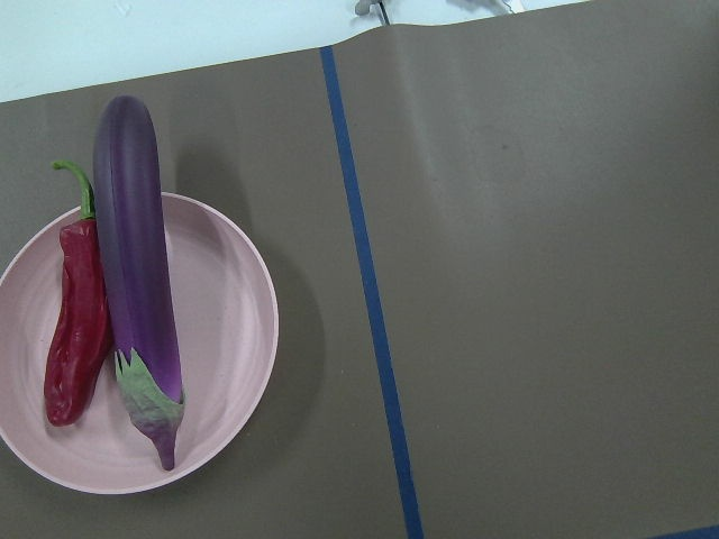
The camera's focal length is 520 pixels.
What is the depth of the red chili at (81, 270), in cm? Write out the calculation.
Real size ≈ 16.7 cm
Opposite edges: (75, 420), (85, 175)
Size in pixels = sqrt((85 - 75)^2 + (420 - 175)^2) = 245 px
Distance = focal length * real size / size in pixels = 520 * 16.7 / 245 = 35.4 cm
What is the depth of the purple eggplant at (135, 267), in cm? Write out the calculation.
Real size ≈ 23.6 cm
Opposite edges: (117, 97), (155, 445)
Size in pixels = sqrt((155 - 117)^2 + (445 - 97)^2) = 350 px
Distance = focal length * real size / size in pixels = 520 * 23.6 / 350 = 35.1 cm
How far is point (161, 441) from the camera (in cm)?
32.8
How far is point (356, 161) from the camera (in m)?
0.403
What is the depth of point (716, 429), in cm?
34.3
